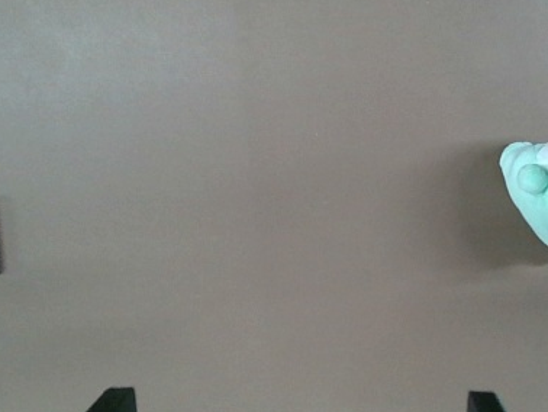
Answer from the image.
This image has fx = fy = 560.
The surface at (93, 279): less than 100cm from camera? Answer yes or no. Yes.
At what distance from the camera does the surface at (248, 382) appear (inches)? 24.3in.
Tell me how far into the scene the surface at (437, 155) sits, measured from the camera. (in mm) 549mm.
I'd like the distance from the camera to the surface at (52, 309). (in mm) 632mm.
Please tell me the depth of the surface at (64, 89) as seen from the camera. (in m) 0.588m.
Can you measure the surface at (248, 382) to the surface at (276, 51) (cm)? 35.0cm.
